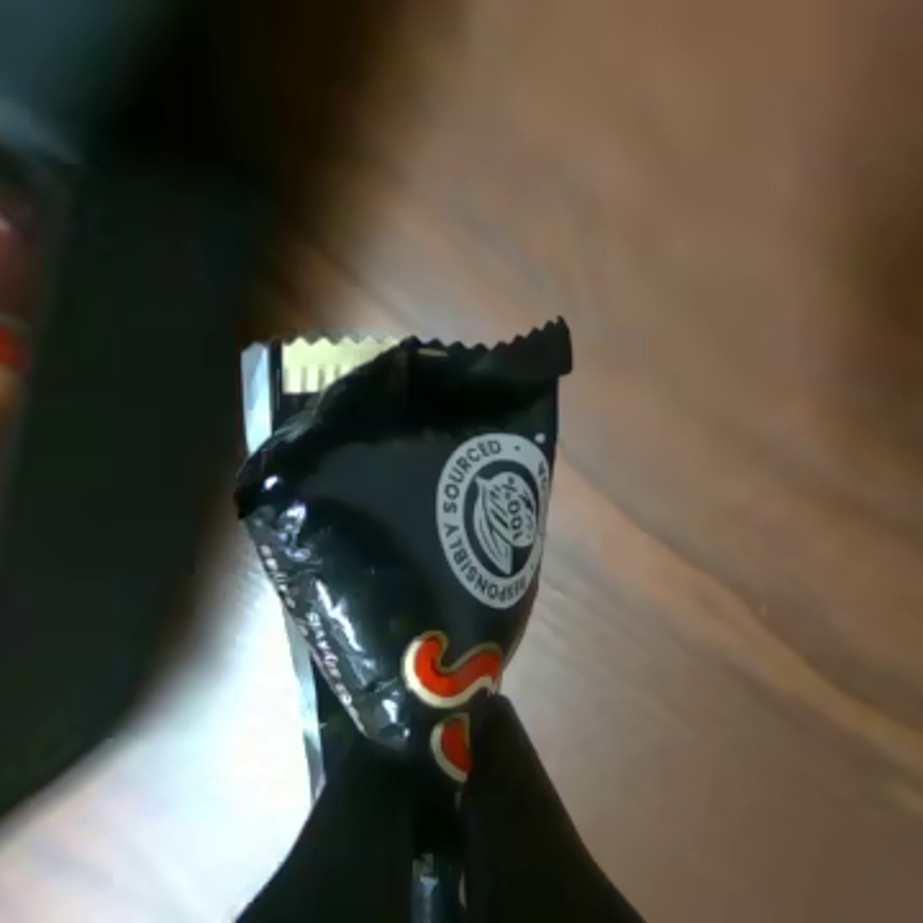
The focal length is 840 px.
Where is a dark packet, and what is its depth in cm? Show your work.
Pixel: (398, 475)
Edges: (372, 739), (413, 338)
Apparent span = sqrt((413 - 372)^2 + (739 - 338)^2) = 403 px
Real span: about 4.0 cm
Distance from the camera = focal length * real span / apparent span = 840 * 4.0 / 403 = 8.3 cm
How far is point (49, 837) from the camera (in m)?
0.299
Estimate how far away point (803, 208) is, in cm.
18.9
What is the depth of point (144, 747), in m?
0.278
